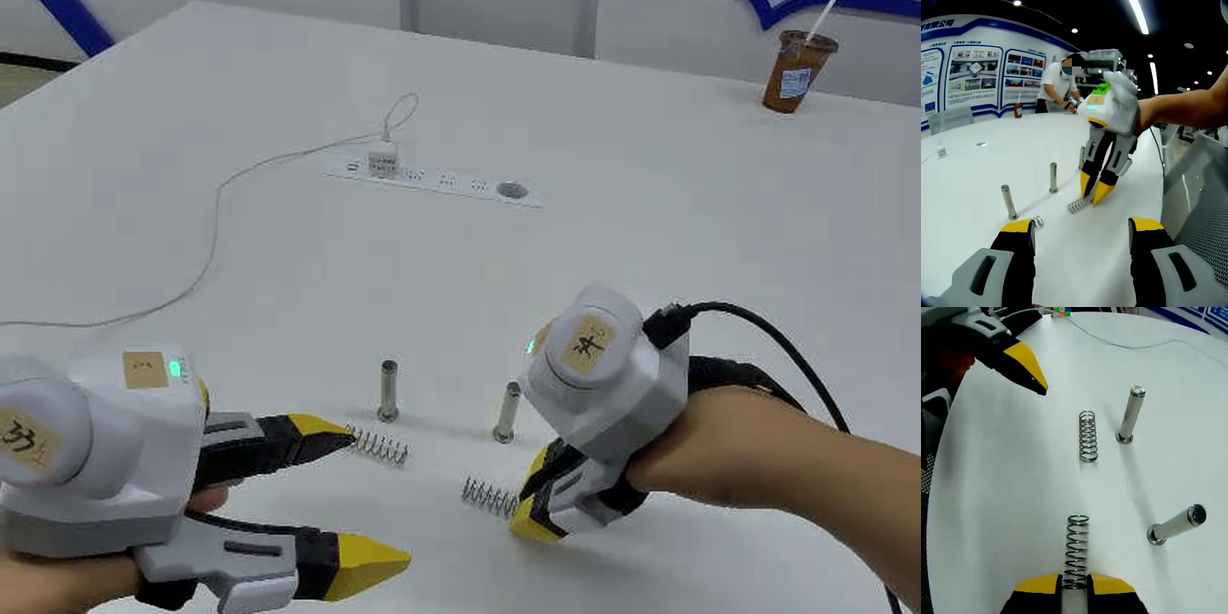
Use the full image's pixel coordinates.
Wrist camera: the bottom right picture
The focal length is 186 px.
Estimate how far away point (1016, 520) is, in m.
0.136
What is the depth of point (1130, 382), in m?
0.209
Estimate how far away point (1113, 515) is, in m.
0.137
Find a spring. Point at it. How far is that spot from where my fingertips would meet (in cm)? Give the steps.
Where the fingertips would meet: pixel (1081, 571), depth ≈ 12.5 cm
Spring: pixel (1074, 552), depth ≈ 12.6 cm
Forward = object depth − fingertip depth = 12.6 − 12.5 = 0.1 cm
Right of the fingertips ≈ -0.5 cm
Down from the fingertips ≈ -1.6 cm
Total distance = √(forward² + right² + down²) = √(0.1² + (-0.5)² + (-1.6)²) = 1.7 cm
